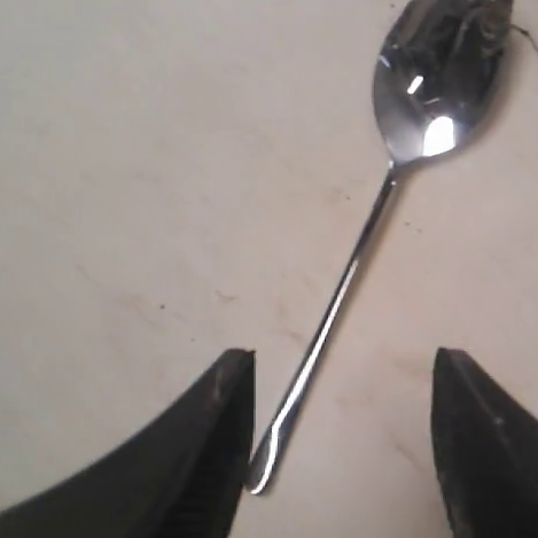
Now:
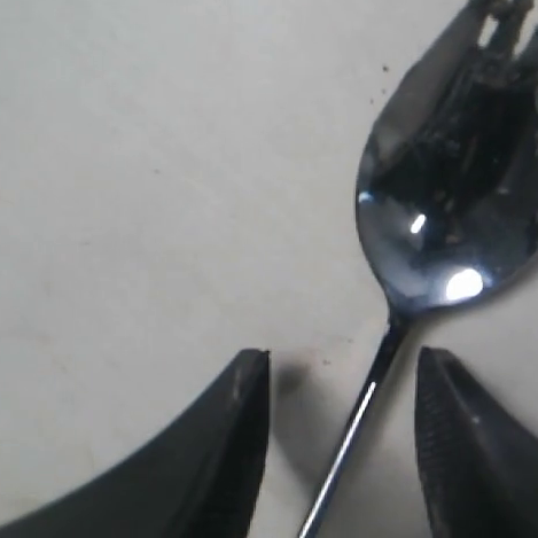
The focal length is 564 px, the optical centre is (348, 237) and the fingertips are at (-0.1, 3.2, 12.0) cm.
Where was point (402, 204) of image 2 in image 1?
[404, 73]
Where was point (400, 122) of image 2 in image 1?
[404, 30]
